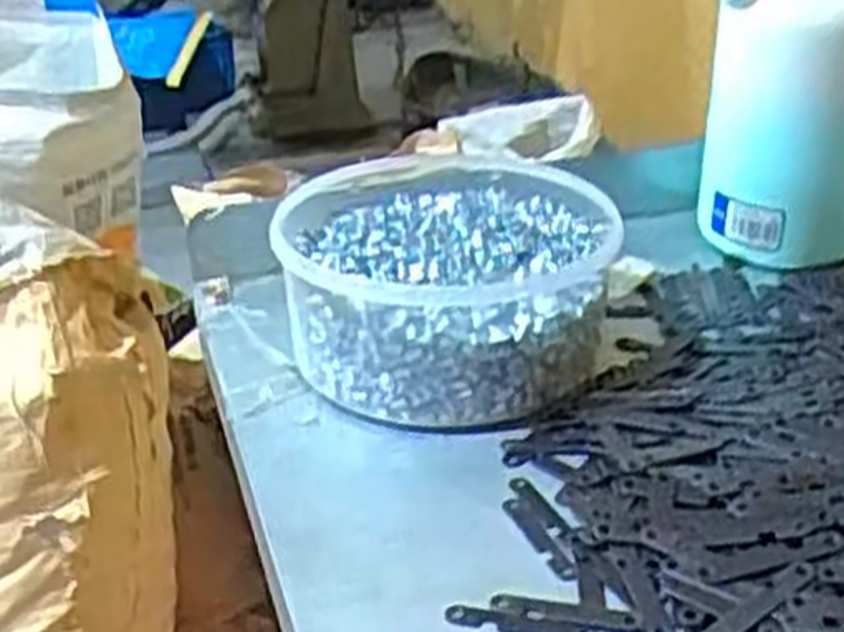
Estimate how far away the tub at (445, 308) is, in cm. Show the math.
Edges: (268, 237), (623, 237)
Actual size ≈ 16.5 cm
Apparent size = 623 − 268 = 355 px
Focal length ≈ 1240 px
Depth = focal length × actual size ÷ apparent size = 1240 × 16.5 ÷ 355 = 57.6 cm
